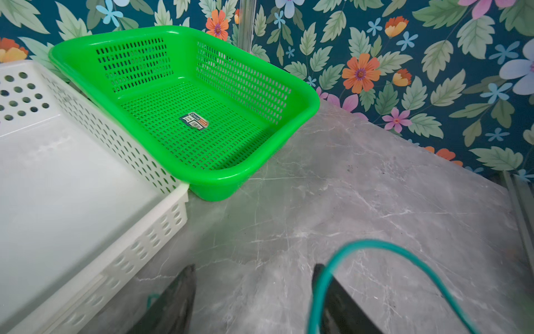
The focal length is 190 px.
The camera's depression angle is 46 degrees.
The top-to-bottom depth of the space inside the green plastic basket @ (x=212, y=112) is 99 mm.
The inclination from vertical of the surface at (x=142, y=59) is 4 degrees.
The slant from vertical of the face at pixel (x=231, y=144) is 88 degrees.
